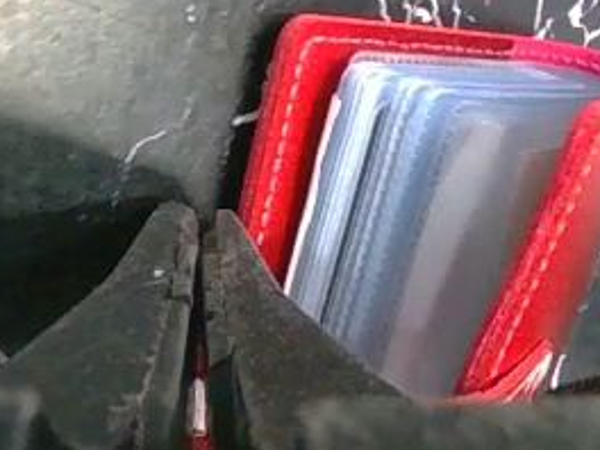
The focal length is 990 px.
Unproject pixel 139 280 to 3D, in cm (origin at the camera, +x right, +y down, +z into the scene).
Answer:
(-1.8, 0.6, 10.9)

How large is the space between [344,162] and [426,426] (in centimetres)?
11.6

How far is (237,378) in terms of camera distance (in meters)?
0.085

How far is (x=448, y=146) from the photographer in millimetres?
148

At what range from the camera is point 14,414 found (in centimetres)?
3.8

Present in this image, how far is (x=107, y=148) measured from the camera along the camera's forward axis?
0.448 feet

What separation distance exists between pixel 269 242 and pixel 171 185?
0.018 meters

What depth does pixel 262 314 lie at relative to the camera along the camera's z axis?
0.101 metres

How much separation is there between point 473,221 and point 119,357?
0.253 ft

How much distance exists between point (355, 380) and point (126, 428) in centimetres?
2.4

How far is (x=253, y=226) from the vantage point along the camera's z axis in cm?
15.1

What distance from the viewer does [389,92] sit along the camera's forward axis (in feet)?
0.480

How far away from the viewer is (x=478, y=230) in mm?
151

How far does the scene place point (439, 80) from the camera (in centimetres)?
15.1

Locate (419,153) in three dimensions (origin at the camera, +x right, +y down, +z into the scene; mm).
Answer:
(18, -11, 149)

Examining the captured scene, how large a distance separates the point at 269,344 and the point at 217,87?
0.062 meters

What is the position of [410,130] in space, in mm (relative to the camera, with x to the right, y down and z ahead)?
(16, -14, 148)
